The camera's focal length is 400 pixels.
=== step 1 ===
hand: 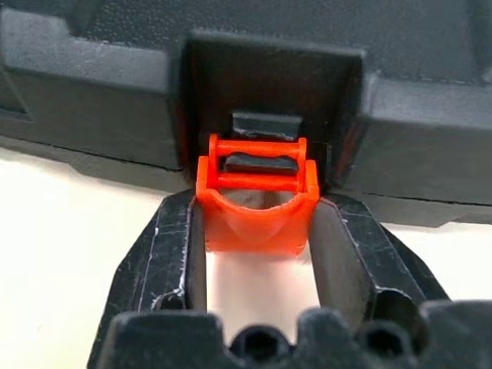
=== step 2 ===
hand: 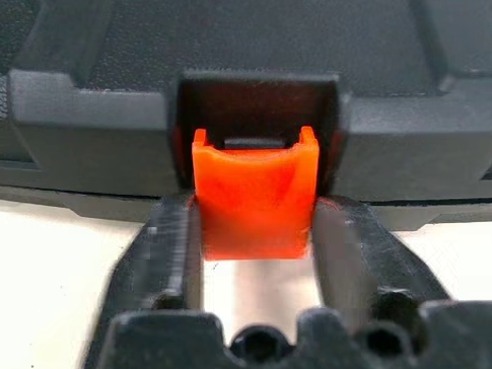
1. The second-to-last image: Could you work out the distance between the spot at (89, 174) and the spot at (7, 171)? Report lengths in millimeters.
30 millimetres
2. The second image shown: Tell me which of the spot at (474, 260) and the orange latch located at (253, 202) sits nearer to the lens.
the orange latch located at (253, 202)
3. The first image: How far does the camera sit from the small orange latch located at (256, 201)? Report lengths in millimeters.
106 millimetres
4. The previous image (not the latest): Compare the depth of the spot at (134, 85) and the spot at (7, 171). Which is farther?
the spot at (7, 171)
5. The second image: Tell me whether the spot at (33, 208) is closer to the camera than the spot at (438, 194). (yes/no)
no
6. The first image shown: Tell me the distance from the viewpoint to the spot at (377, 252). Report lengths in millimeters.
75 millimetres
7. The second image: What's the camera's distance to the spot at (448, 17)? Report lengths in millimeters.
100 millimetres
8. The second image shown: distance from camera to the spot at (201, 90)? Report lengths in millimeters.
92 millimetres
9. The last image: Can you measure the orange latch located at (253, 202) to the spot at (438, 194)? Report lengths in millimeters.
48 millimetres
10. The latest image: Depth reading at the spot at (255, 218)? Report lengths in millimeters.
102 millimetres
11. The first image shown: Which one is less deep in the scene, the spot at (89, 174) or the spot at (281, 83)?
the spot at (281, 83)
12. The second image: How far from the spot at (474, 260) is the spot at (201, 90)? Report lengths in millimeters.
100 millimetres
